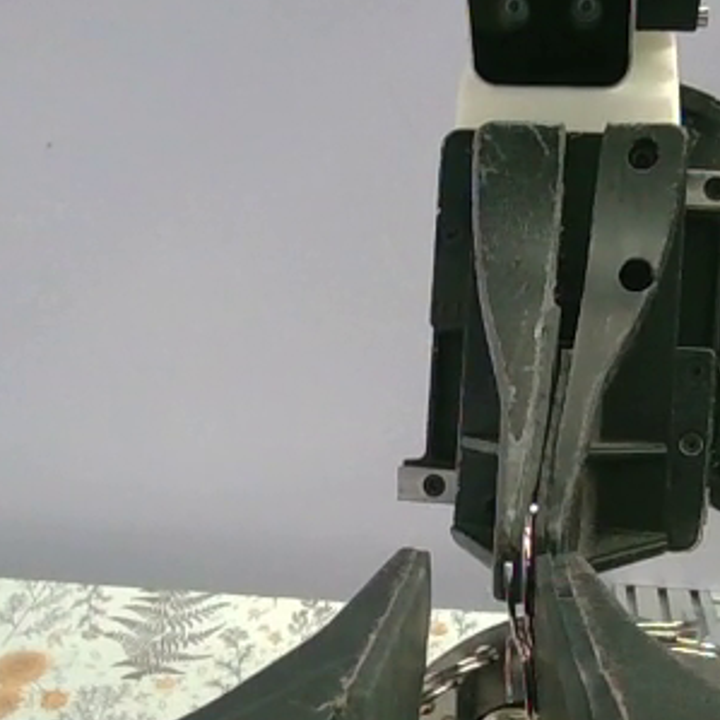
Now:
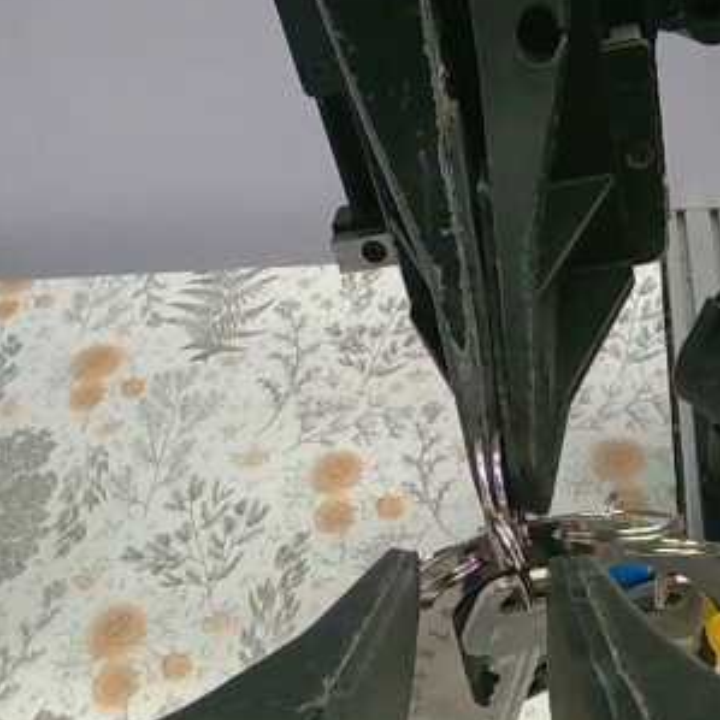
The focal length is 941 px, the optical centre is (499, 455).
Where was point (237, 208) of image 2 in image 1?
[199, 533]
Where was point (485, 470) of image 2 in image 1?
moved
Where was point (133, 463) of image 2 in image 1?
out of view
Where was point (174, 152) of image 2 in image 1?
[150, 473]
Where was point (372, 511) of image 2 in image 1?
out of view
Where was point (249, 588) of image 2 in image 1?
out of view
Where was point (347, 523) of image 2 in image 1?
out of view
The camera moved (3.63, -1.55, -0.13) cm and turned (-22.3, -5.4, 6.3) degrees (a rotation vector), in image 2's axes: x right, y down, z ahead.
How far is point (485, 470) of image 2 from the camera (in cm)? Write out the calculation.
Same point in image 1: it moved, so can't triangulate
Depth by eye ≈ 15.7 cm
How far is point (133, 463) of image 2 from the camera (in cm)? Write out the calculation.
Same point in image 1: out of view, so can't triangulate
Depth by eye ≈ 71.0 cm
